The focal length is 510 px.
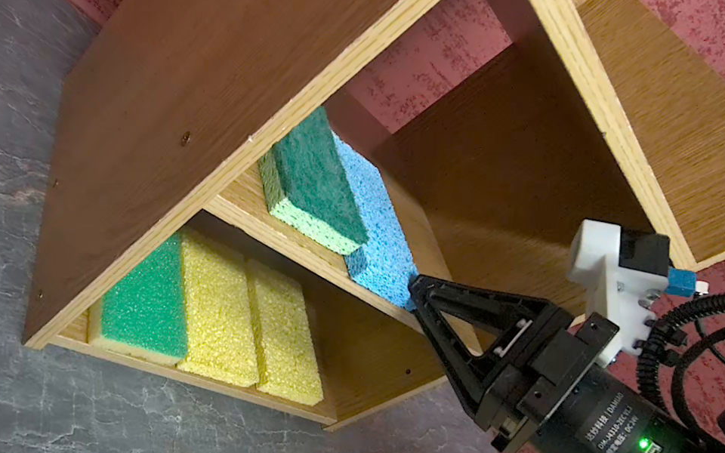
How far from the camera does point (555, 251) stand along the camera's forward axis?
1.500 ft

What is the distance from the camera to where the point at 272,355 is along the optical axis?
43.9 centimetres

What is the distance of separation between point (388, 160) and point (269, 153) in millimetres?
258

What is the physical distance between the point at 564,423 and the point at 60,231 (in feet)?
1.035

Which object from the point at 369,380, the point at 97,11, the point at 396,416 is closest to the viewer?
the point at 369,380

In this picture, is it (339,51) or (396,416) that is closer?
(339,51)

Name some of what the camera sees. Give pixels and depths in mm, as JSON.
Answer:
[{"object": "green-topped sponge", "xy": [147, 297], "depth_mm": 340}, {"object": "yellow sponge", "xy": [219, 312], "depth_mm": 406}]

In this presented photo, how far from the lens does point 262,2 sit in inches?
9.98

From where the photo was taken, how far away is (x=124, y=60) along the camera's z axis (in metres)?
0.352

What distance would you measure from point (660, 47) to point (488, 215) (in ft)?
0.566

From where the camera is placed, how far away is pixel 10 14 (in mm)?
415

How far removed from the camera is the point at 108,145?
31.1 centimetres

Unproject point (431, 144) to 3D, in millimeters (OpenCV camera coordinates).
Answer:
(64, -79, 568)

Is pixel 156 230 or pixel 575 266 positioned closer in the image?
pixel 156 230

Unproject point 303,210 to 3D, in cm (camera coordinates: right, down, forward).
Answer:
(-3.3, -0.8, 27.1)

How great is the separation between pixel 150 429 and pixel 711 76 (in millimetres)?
474

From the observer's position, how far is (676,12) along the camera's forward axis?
0.716m

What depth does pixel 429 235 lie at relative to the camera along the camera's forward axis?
0.509 meters
